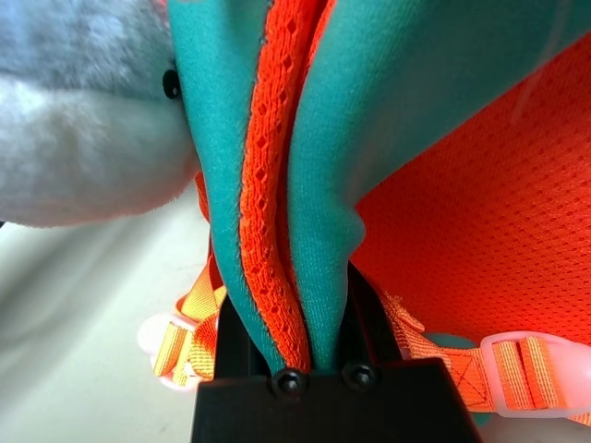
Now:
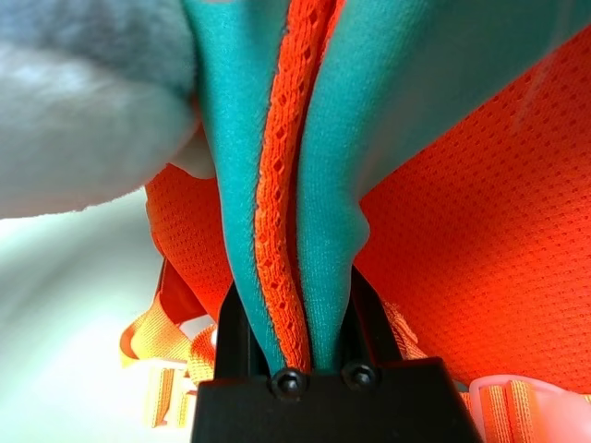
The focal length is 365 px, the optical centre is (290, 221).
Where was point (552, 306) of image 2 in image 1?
out of view
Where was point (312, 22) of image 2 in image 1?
moved
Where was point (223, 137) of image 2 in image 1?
moved
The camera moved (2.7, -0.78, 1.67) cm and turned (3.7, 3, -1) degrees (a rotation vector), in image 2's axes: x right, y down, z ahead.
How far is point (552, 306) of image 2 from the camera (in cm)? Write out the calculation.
Same point in image 1: out of view, so can't triangulate
Depth by eye ≈ 12.2 cm
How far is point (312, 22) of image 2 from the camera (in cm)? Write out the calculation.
Same point in image 1: it moved, so can't triangulate
Depth by eye ≈ 5.6 cm
